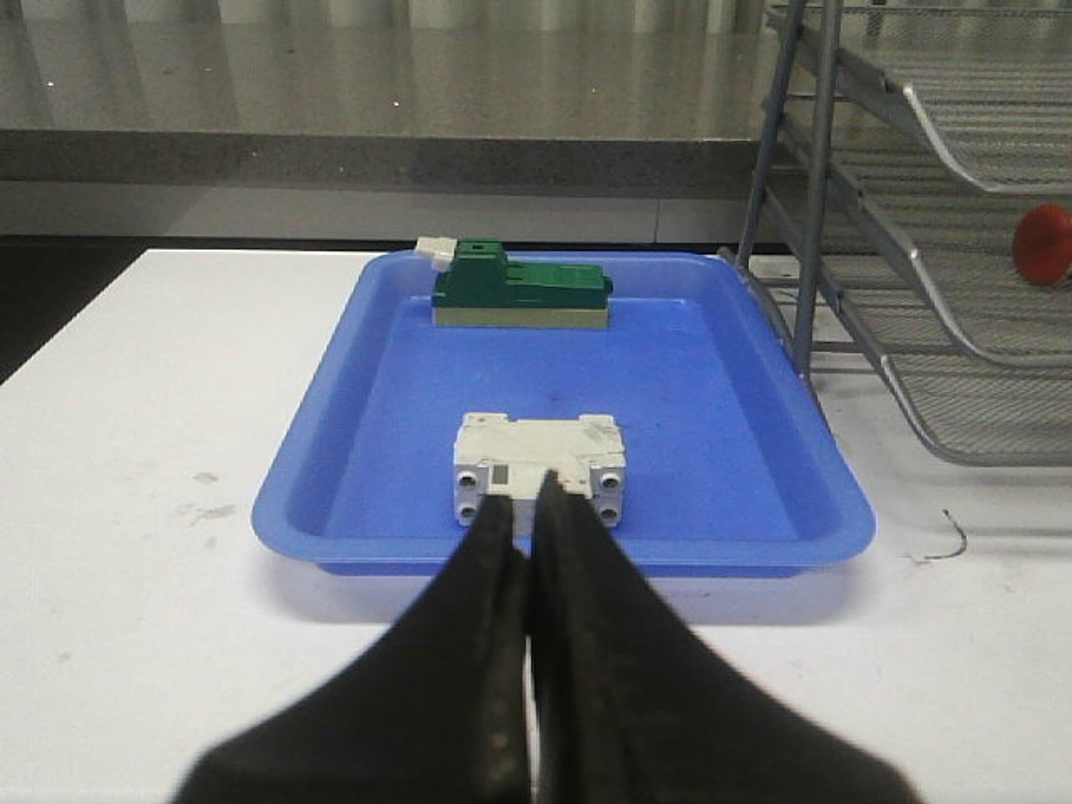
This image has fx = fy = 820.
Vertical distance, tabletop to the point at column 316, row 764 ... 0.20 m
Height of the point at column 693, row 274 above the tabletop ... 0.02 m
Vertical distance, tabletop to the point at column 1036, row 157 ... 0.15 m
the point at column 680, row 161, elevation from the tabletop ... 0.08 m
